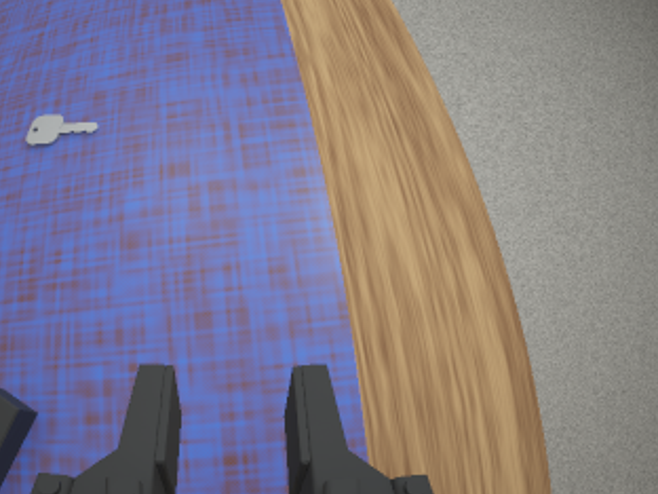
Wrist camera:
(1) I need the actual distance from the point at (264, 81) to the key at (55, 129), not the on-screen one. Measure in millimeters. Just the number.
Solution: 134
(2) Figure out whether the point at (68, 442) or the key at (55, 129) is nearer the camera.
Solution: point at (68, 442)
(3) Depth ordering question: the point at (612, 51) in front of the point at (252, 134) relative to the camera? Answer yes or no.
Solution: No
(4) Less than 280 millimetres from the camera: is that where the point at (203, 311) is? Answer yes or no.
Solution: Yes
